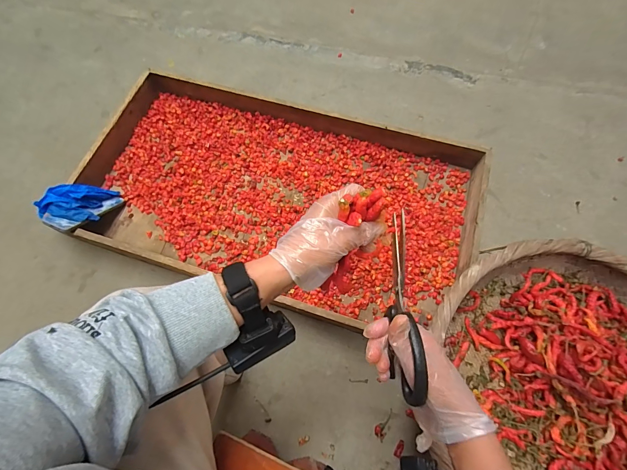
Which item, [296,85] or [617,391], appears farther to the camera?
[296,85]

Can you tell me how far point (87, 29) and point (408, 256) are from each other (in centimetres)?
131.3

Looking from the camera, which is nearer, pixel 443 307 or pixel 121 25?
pixel 443 307

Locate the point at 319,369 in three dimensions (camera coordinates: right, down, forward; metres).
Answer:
(0.013, 0.298, 0.695)

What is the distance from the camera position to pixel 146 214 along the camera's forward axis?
803 mm

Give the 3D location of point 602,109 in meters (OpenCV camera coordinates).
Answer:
(0.838, -0.366, 0.909)

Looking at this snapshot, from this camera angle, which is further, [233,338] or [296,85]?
[296,85]

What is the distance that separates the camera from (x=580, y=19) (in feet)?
3.405

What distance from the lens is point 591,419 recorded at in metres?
0.491

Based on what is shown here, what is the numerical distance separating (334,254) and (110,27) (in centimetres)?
128.6

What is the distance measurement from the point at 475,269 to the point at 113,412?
534mm

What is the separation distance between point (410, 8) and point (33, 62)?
126.2 centimetres

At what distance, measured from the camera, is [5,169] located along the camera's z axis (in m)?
0.898

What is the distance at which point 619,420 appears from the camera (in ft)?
1.601

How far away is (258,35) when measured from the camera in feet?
3.466

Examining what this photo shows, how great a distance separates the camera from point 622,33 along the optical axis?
101.5cm

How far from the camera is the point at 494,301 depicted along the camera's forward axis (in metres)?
0.619

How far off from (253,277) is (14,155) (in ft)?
3.511

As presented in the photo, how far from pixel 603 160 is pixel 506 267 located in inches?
21.62

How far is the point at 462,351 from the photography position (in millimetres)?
581

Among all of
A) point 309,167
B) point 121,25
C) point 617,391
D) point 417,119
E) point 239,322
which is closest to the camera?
point 239,322

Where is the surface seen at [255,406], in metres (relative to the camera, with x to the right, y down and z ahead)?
(-0.124, 0.368, 0.671)

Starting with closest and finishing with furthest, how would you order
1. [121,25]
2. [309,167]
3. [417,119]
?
[309,167] < [417,119] < [121,25]
